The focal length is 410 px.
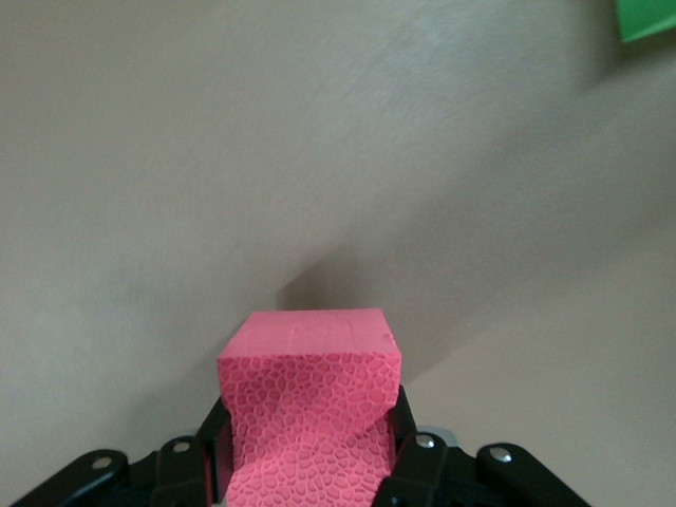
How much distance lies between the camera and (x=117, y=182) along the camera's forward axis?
19.5 centimetres

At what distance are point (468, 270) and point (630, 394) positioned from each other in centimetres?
12.6

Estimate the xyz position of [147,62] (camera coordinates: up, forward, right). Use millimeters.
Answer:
(90, 189, -90)

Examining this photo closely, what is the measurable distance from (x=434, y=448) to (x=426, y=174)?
135mm

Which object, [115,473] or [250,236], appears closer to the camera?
[115,473]

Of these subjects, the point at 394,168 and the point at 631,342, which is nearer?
the point at 394,168

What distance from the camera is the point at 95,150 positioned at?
7.58 inches

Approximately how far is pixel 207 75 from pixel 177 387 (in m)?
0.16

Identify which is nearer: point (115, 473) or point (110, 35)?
point (115, 473)

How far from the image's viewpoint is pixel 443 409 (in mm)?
227

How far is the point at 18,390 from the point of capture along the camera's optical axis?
0.677 ft

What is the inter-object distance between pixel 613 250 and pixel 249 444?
0.21 meters

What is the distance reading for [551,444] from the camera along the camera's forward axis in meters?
0.24

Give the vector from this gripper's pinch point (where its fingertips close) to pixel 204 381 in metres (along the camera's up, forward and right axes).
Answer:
(-0.006, 0.049, -0.060)

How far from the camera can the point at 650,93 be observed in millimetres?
210

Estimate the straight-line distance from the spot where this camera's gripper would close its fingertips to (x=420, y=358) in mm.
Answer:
79

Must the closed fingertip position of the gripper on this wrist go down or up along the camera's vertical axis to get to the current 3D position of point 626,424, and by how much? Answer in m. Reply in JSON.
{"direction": "down", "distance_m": 0.040}

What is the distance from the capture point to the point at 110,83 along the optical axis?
0.19m

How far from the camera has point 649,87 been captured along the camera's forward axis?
8.25 inches

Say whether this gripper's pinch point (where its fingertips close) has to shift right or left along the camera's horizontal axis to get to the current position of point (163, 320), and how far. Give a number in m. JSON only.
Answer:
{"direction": "left", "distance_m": 0.079}

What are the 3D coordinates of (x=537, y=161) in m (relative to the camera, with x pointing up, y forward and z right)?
(0.049, 0.210, 0.102)

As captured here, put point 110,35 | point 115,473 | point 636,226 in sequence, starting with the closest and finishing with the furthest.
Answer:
point 115,473
point 110,35
point 636,226

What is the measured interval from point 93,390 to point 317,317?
130 millimetres

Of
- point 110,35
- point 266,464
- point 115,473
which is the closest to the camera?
point 115,473

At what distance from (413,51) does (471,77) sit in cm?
3.2

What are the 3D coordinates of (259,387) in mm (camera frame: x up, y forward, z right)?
(-41, 128, -25)

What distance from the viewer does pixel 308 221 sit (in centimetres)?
20.5
